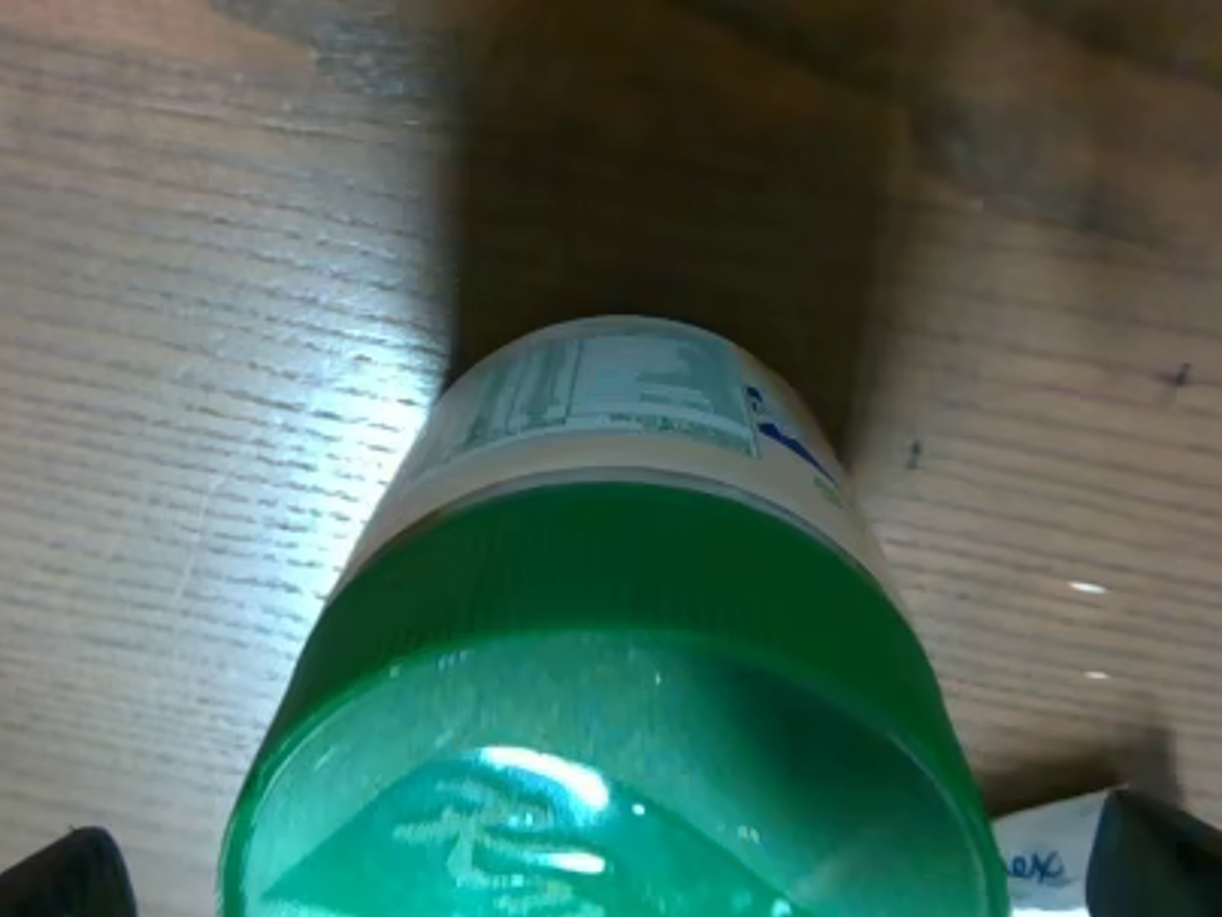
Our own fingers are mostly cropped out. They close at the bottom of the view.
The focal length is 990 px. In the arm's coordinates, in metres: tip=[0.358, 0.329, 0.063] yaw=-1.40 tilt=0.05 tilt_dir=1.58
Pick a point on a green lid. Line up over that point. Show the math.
Green lid: at (612, 864)
Spot straight below the gripper: (585, 901)
Gap right in the image ≈ 0.003 m
Gap up in the image ≈ 0.013 m
Image right, in the arm's axes = (cos(yaw), sin(yaw)) = (cos(-1.40), sin(-1.40)) = (0.170, -0.985)
Image up, in the arm's axes = (-sin(yaw), cos(yaw)) = (0.985, 0.170)
Move = gap right × image right + gap up × image up = 0.003 × (0.170, -0.985) + 0.013 × (0.985, 0.170) = (0.013, -0.001) m
Goal = tip + move = (0.358, 0.329) + (0.013, -0.001) = (0.371, 0.328) m
Length of the move = √(0.013² + (-0.001)²) = 0.013 m
Already lined up (within 0.02 m)? 0.013 < 0.02, so yes
